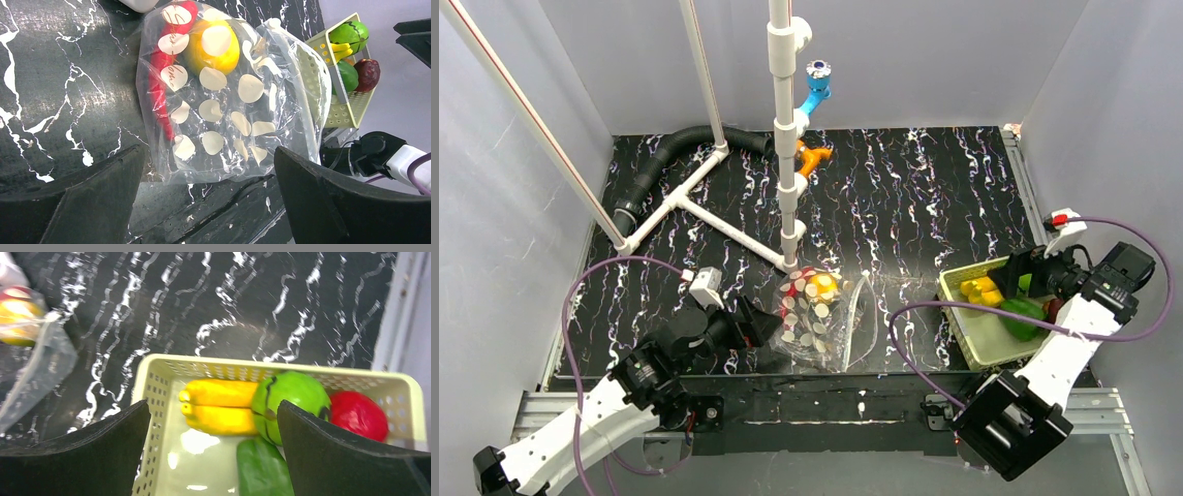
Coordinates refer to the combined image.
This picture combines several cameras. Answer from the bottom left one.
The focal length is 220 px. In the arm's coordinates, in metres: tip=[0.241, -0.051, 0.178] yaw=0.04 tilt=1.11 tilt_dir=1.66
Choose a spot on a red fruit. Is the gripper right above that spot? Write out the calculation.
Red fruit: pixel (358, 414)
Going straight down, the gripper lands at: (222, 414)
Offset right in the image ≈ 0.140 m
Offset up in the image ≈ -0.004 m
Image right, in the arm's axes = (cos(yaw), sin(yaw)) = (cos(0.04), sin(0.04)) = (0.999, 0.040)
Image up, in the arm's axes = (-sin(yaw), cos(yaw)) = (-0.040, 0.999)
Move = offset right × image right + offset up × image up = 0.140 × (0.999, 0.040) + (-0.004) × (-0.040, 0.999) = (0.140, 0.002) m
Target = tip + move = (0.241, -0.051) + (0.140, 0.002) = (0.381, -0.049) m
Distance to move = √(0.140² + 0.002²) = 0.140 m
Lined up (within 0.02 m)? 0.140 ≥ 0.02, so no
